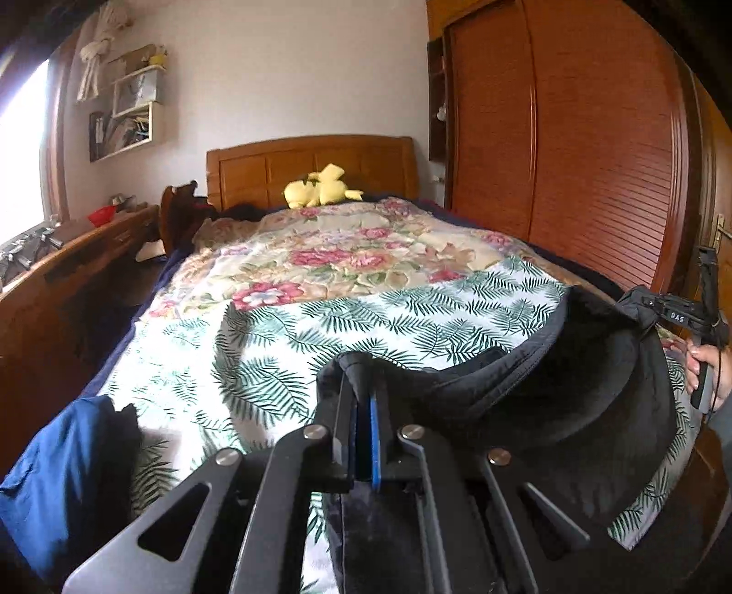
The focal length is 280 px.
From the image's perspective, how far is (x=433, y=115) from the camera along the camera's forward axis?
1720 mm

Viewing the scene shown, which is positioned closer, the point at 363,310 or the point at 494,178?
the point at 363,310

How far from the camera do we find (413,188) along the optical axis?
6.254ft

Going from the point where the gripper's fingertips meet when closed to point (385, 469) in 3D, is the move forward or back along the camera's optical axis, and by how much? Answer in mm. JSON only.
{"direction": "back", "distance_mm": 65}

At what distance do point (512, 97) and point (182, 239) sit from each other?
172.5cm

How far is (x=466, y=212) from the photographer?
155.7 cm

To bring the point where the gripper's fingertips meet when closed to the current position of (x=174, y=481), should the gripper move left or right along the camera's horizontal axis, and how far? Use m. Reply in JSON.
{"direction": "left", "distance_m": 0.240}

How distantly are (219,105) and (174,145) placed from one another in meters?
0.41

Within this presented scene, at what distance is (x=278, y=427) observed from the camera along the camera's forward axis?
14.28 inches

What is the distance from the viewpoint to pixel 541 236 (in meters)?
1.02

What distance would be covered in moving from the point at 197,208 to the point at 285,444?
1.71m

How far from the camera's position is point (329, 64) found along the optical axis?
55.83 inches

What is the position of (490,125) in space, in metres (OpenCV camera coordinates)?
(0.668, -0.940, 1.151)

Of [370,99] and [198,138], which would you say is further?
[370,99]

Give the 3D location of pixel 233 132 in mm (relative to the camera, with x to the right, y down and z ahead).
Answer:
(-878, -1153, 1482)

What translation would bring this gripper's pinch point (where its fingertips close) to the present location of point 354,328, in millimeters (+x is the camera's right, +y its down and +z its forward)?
(-19, 19, 469)

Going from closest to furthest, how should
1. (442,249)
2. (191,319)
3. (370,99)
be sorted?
(191,319) → (442,249) → (370,99)

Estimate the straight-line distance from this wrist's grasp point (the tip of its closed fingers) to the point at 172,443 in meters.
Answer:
0.36

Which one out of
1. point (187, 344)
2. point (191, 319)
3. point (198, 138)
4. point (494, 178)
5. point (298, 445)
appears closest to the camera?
point (298, 445)

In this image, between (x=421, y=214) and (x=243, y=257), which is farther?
(x=421, y=214)

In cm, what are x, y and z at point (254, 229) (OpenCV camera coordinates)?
(-57.6, -39.2, 137.1)

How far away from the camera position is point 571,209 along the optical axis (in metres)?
0.83

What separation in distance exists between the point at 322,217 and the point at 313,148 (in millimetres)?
602

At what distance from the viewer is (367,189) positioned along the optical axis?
1.81 m

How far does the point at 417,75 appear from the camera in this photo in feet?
5.22

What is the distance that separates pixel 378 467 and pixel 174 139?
2.17m

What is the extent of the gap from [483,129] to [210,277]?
1.51 meters
